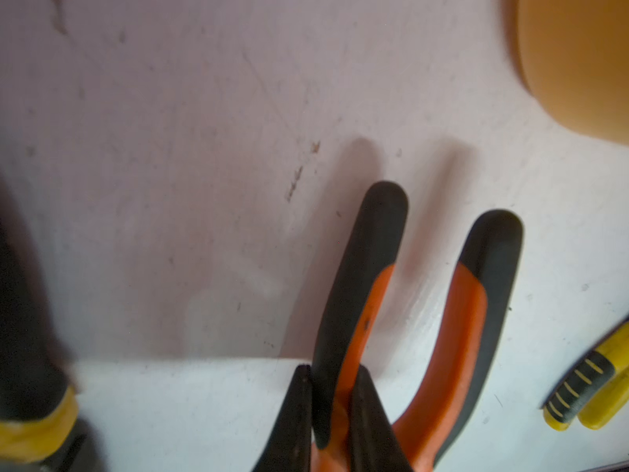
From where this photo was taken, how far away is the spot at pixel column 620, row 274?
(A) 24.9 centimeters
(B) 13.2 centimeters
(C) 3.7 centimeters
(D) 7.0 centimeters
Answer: B
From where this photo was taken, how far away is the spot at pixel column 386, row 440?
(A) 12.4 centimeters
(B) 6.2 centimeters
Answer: B
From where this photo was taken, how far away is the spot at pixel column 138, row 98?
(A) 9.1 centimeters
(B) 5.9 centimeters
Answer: B
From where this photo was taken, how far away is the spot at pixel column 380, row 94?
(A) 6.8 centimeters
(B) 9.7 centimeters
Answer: A
